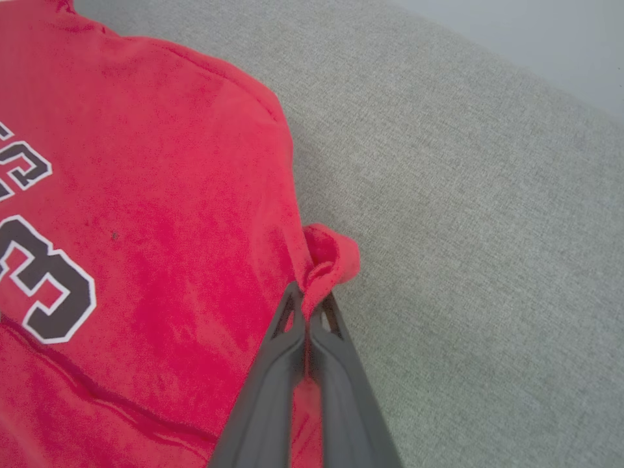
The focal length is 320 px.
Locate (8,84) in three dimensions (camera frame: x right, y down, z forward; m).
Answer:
(-0.197, -0.097, 0.195)

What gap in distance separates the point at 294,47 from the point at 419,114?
3.95 inches

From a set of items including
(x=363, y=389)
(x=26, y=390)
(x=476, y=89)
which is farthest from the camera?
(x=476, y=89)

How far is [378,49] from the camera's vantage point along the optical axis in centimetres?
23.4

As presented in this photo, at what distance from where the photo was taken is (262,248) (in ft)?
0.522

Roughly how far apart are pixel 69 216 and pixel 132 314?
0.226ft

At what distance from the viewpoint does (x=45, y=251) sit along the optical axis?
16.7cm

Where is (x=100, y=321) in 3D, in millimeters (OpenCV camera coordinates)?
(-106, 44, 157)

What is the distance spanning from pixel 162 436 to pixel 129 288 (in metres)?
0.071

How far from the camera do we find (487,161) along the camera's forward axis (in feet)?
0.668

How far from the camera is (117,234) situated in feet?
0.557

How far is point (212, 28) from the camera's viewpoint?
0.762 feet

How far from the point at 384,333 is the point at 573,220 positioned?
0.444ft

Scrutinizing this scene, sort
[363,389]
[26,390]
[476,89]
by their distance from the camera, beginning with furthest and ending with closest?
1. [476,89]
2. [26,390]
3. [363,389]

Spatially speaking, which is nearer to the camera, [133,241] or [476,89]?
[133,241]

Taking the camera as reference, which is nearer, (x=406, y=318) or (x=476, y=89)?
(x=406, y=318)

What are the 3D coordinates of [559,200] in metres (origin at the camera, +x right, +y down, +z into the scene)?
(0.151, -0.020, 0.197)

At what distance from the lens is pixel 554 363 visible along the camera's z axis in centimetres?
16.7

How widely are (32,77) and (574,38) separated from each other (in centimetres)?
49.8

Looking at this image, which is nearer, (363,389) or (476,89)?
(363,389)

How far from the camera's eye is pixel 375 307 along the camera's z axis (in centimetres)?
17.1

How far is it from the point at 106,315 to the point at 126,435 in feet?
0.184

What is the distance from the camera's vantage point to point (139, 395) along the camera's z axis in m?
0.148
